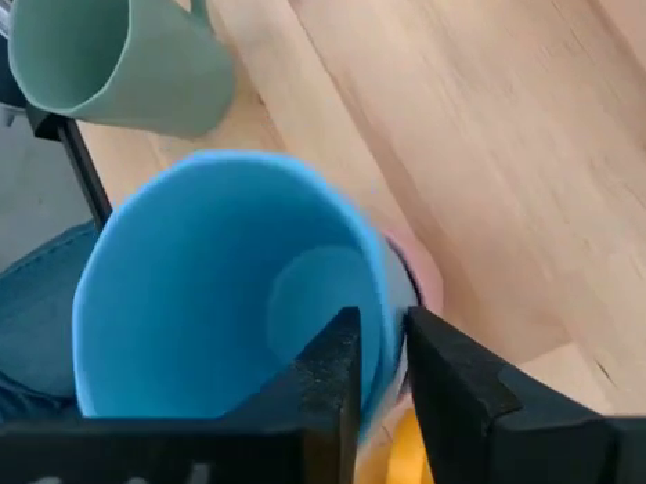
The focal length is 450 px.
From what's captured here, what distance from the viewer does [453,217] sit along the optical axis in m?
0.25

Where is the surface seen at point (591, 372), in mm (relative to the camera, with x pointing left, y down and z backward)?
(-138, 67, -221)

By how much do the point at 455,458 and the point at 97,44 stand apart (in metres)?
0.29

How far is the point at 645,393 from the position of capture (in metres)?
0.21

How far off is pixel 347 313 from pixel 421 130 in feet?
0.59

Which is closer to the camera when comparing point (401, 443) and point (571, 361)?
point (401, 443)

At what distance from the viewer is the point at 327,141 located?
27.7cm

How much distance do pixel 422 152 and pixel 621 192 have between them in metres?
0.10

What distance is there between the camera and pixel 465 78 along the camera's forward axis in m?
0.24

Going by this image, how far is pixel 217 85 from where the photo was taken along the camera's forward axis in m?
0.29

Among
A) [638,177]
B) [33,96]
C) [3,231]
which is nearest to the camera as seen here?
[638,177]

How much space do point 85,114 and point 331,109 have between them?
0.13 metres

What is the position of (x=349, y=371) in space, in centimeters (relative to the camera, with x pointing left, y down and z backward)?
(-0.4, 2.1, -7.2)

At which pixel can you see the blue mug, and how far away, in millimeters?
(224,284), 174 millimeters

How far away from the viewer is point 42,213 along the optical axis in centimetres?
152.6

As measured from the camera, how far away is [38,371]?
472mm

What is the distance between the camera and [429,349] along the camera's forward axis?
8.3cm
